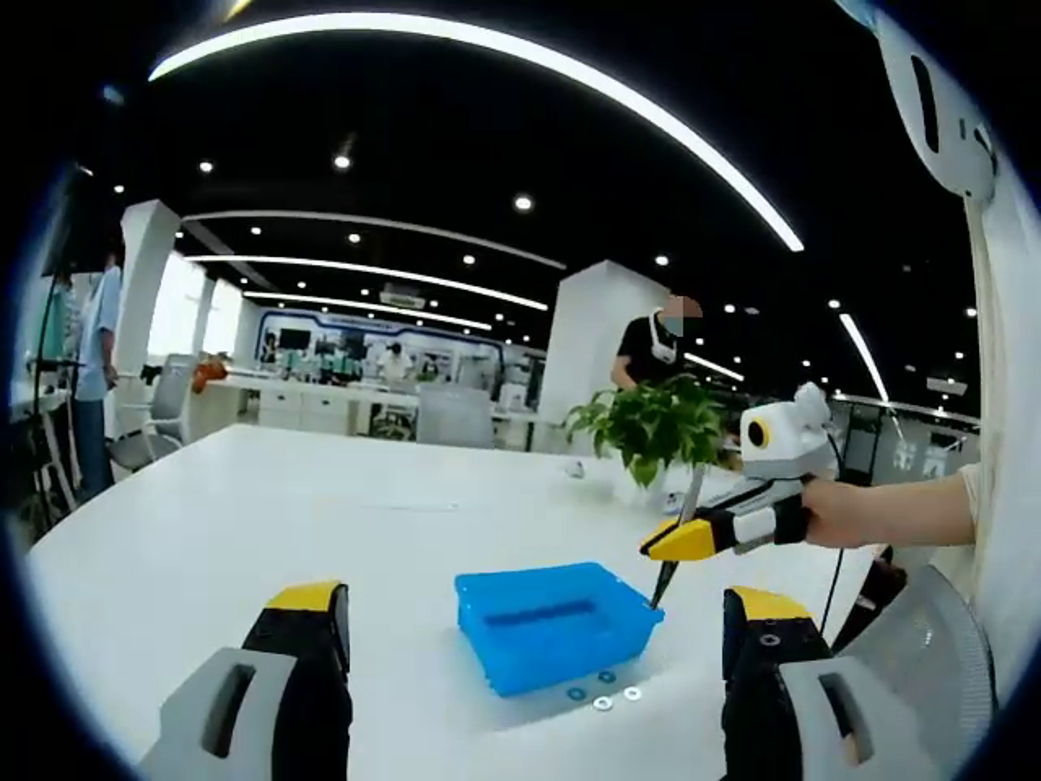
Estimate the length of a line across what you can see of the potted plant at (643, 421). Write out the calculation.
True size: about 21.7 cm
Edge pixels: (632, 387), (661, 474)
Apparent size = sqrt((661 - 632)^2 + (474 - 387)^2) = 92 px
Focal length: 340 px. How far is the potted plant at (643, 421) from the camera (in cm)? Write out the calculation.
Depth = focal length * true size / apparent size = 340 * 21.7 / 92 = 80.2 cm
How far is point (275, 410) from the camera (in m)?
2.08
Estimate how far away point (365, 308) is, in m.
4.86
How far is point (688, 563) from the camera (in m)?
0.50
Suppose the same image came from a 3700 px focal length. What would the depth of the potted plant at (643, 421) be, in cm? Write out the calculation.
Depth = focal length * true size / apparent size = 3700 * 21.7 / 92 = 872.7 cm
